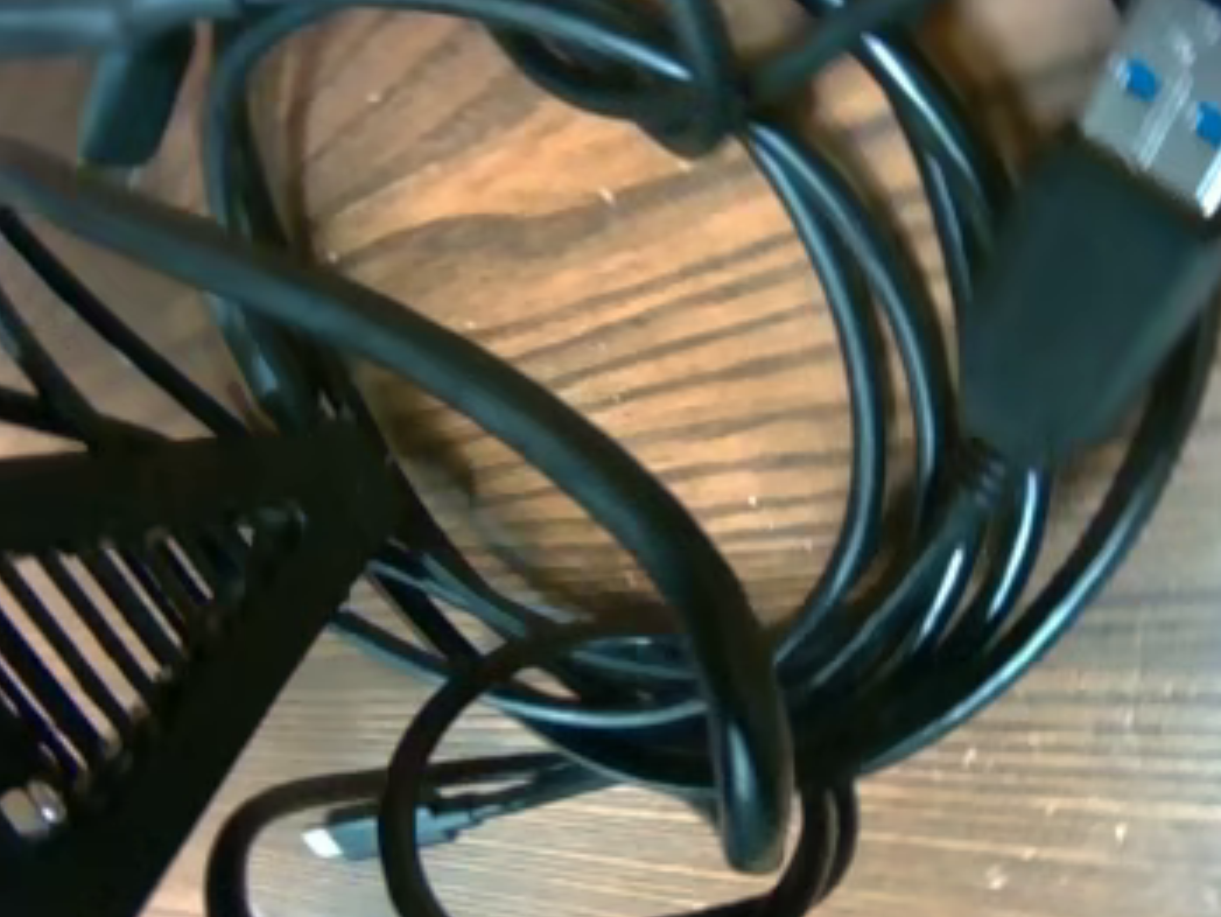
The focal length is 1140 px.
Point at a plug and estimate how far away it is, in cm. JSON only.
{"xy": [1124, 218], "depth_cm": 8.6}
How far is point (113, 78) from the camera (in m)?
0.139
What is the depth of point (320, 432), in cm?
16.1
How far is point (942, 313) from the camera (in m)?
0.122
